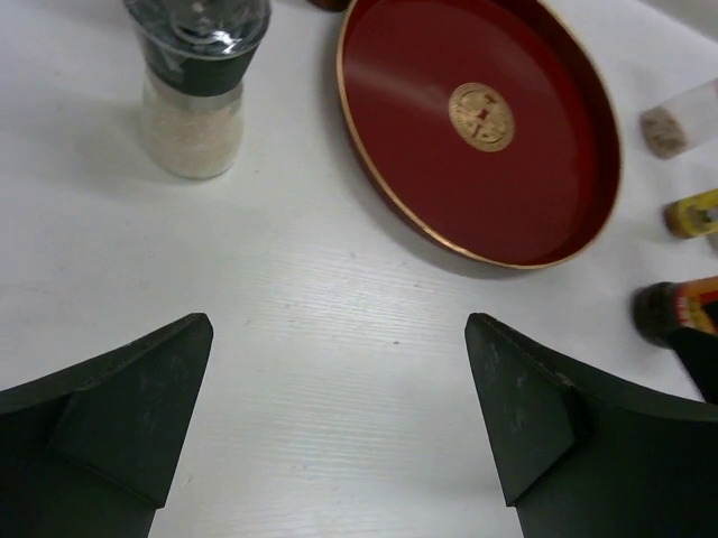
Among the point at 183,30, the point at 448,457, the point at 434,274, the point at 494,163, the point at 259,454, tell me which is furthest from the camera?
the point at 494,163

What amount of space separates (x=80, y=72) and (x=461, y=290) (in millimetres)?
320

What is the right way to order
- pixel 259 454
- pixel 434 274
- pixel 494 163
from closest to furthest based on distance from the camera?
pixel 259 454 → pixel 434 274 → pixel 494 163

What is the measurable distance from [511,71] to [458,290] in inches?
9.46

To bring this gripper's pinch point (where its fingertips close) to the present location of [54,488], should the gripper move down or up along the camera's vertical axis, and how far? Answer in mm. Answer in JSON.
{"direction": "down", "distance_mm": 19}

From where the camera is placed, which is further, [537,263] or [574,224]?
[574,224]

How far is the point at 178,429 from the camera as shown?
0.406 feet

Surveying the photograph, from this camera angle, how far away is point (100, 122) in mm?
288

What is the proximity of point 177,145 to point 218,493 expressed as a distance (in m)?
0.21

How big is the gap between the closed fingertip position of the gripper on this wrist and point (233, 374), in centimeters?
16.1

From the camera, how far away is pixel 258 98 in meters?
0.33

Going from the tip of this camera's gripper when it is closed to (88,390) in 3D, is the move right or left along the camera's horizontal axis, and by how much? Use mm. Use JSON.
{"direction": "left", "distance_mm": 45}

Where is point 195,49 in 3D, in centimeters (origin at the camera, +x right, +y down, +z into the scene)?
(-6.6, -9.6, 18.5)

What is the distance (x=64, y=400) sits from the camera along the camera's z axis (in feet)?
0.25

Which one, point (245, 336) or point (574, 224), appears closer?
point (245, 336)

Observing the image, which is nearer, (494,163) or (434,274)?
(434,274)

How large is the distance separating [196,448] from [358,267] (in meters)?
0.17

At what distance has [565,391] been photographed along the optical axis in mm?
82

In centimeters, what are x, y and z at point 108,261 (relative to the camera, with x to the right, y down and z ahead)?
(-15.2, -0.9, 27.3)

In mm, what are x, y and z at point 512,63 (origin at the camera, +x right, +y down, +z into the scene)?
(163, -214, 437)

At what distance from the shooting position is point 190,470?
0.868ft

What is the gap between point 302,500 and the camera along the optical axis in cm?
28.4

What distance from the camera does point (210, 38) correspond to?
188mm

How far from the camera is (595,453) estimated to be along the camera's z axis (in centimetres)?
7.2

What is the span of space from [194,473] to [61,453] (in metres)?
0.22

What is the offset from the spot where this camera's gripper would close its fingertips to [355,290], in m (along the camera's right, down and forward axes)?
(0.008, -0.005, 0.179)

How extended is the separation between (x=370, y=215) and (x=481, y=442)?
19.7cm
